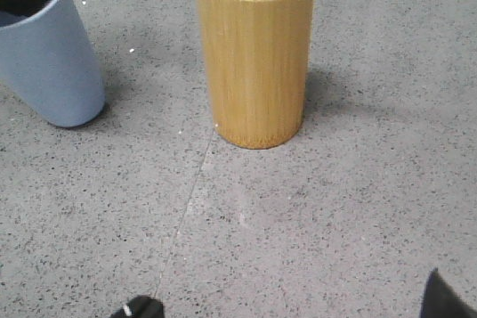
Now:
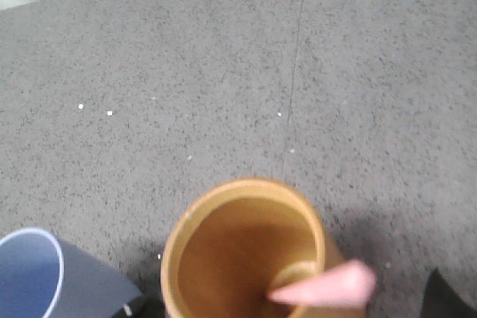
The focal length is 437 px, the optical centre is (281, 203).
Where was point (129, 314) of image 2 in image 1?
on the gripper
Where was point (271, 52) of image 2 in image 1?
out of view
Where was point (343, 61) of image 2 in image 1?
out of view
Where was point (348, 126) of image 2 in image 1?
hidden
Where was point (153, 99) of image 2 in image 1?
out of view
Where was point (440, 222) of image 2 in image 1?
[361, 80]
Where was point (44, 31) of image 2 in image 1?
out of view
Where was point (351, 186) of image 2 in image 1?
hidden
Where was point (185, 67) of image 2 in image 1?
out of view
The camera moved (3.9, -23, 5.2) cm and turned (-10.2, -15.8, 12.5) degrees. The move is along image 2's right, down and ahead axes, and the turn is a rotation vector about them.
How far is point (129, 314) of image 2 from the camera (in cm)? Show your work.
Same point in image 1: it moves with the camera, so can't triangulate
Depth ≈ 10.0 cm
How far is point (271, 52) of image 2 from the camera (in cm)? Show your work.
Same point in image 1: out of view, so can't triangulate
Depth ≈ 43.7 cm
